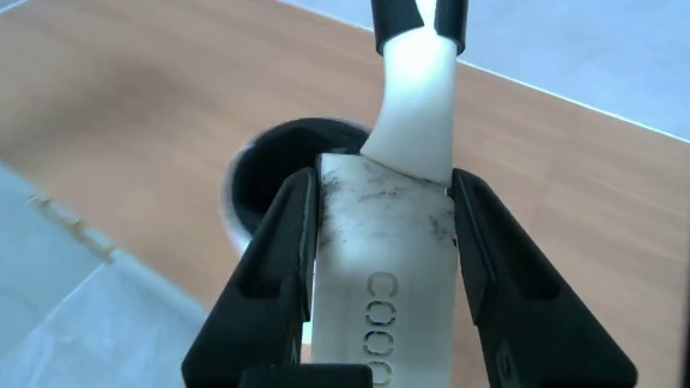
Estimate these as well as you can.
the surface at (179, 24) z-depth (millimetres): 892
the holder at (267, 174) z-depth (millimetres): 356
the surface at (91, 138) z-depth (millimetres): 672
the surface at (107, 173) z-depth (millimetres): 621
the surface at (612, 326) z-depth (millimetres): 455
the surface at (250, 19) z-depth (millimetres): 901
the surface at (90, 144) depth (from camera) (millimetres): 662
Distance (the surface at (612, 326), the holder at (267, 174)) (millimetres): 441
